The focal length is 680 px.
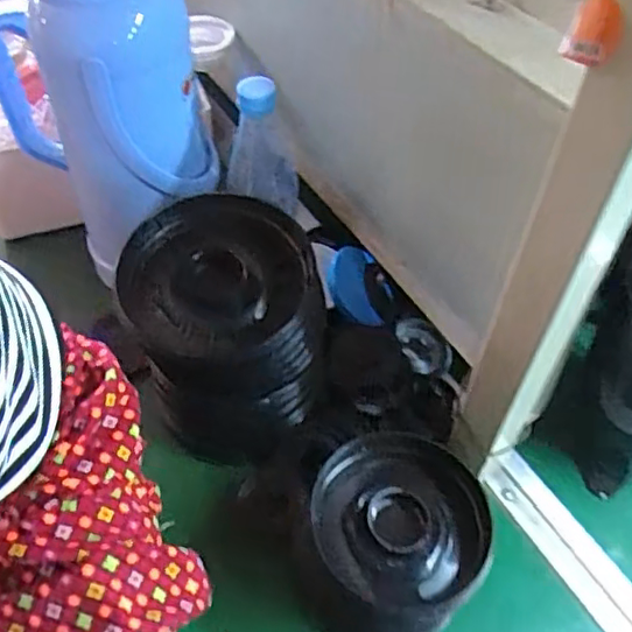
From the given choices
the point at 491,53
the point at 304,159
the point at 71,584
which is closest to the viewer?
the point at 71,584

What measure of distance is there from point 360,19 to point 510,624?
491 mm

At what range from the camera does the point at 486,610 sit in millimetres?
519

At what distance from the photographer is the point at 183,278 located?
0.50m

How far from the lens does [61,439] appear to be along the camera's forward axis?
1.227ft

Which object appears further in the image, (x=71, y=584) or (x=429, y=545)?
(x=429, y=545)

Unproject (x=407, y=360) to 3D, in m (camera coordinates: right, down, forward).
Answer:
(0.087, 0.042, 0.646)

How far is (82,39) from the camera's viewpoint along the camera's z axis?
480 mm

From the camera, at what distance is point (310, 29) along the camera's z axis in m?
0.67

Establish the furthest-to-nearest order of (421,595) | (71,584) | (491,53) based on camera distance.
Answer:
(421,595) > (491,53) > (71,584)

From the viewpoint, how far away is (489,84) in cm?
43.0

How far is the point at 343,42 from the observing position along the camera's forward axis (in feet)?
2.06

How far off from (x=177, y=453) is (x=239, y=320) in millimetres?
165

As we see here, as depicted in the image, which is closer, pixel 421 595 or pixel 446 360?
pixel 421 595

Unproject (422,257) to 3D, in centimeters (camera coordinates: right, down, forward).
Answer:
(9.7, -5.4, 61.6)

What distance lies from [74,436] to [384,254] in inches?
14.69

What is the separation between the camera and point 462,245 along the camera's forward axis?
0.55 m

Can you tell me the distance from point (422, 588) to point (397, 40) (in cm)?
39.9

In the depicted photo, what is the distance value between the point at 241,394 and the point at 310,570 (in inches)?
5.60

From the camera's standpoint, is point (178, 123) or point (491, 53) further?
point (178, 123)

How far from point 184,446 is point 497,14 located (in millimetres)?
416

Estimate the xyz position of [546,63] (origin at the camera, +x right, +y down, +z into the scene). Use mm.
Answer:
(131, -144, 381)

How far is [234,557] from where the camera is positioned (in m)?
0.53
